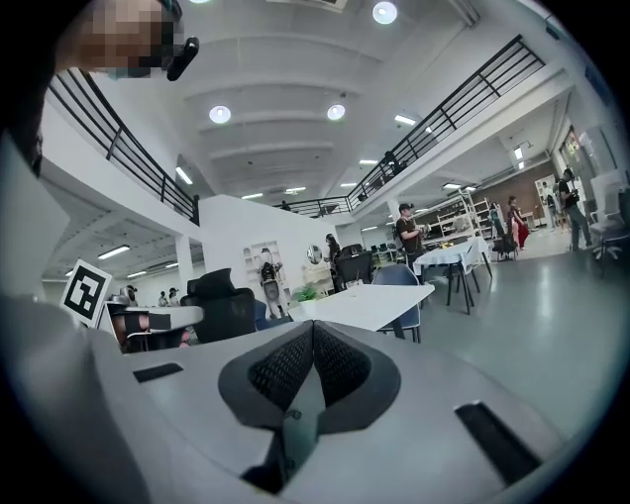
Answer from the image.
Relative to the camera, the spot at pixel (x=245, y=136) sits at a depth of 414 centimetres.
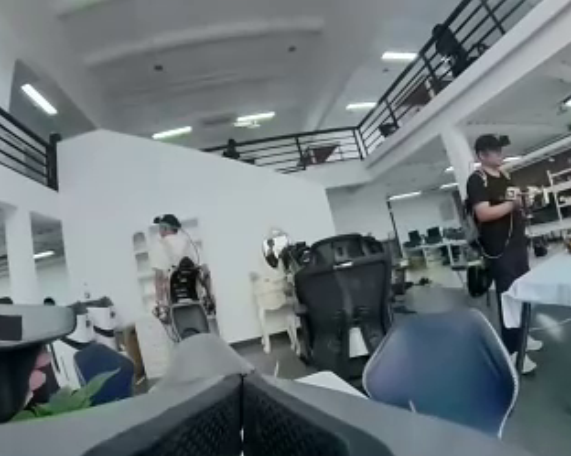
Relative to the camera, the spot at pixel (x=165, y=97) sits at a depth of 612 centimetres.
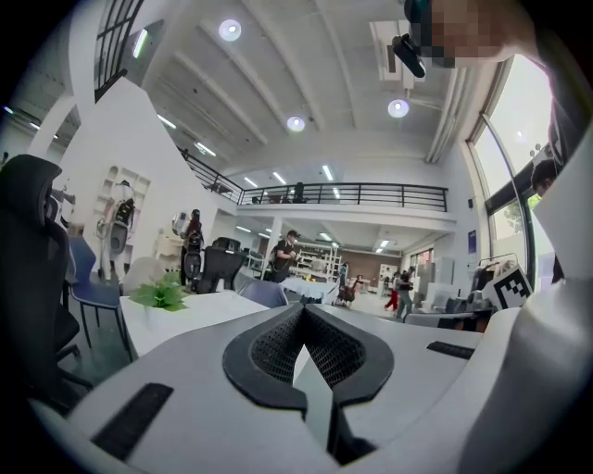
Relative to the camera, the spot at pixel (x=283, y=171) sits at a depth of 680 centimetres.
